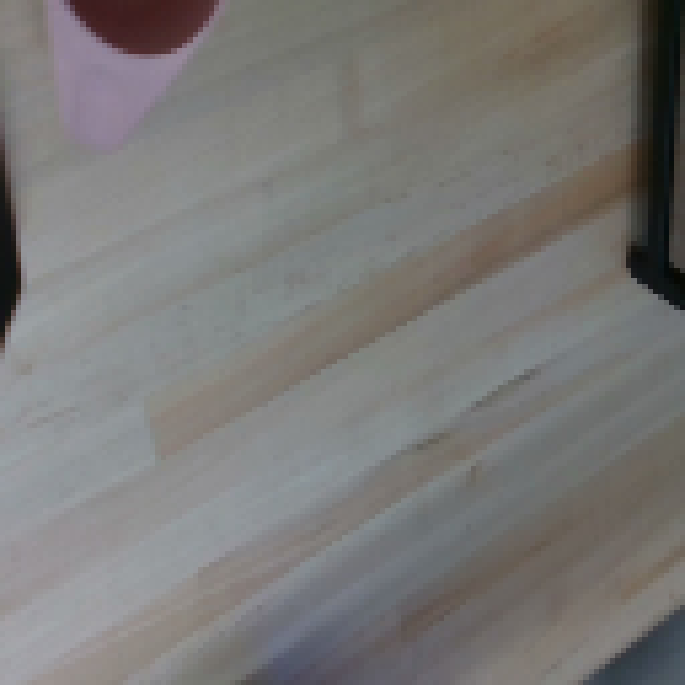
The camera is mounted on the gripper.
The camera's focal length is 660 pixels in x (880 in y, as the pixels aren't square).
The depth of the pink cup @ (120,56) is 10.4 inches.
The camera sees pixel (382,66) at a depth of 16.3 inches.
Pixel (393,56) lies at roughly 16.4 inches from the camera.
Relative to the camera, pixel (650,602) sits at a depth of 26.9 inches.
Pixel (382,425) appears at a camera distance of 19.4 inches.
